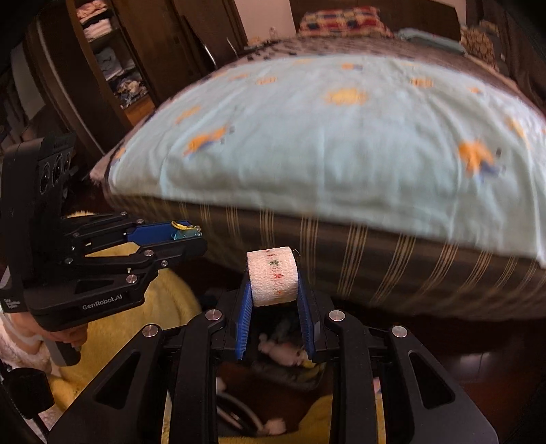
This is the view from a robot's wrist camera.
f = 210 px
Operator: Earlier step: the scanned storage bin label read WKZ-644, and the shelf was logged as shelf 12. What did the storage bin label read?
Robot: WKZ-644
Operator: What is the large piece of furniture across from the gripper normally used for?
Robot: It is a bed, which is normally used for sleeping and resting.
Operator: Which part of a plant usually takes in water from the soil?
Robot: The roots
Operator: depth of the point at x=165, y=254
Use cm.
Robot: The z-distance from the camera to the point at x=165, y=254 is 11.9cm.
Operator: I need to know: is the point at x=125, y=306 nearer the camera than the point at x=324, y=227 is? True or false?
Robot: true
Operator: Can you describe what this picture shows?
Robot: A black gripper with blue fingertips holds a small whitish roll with reddish markings in front of a bed with a light blue cover, while another black gripper is held at the left.
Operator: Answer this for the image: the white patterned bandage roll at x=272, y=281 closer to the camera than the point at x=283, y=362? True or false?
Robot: true
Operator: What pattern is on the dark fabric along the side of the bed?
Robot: It has a plaid pattern of light lines on a dark brown background.
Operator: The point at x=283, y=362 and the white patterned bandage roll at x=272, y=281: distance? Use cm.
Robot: A straight line from the point at x=283, y=362 to the white patterned bandage roll at x=272, y=281 would be 41.7cm long.
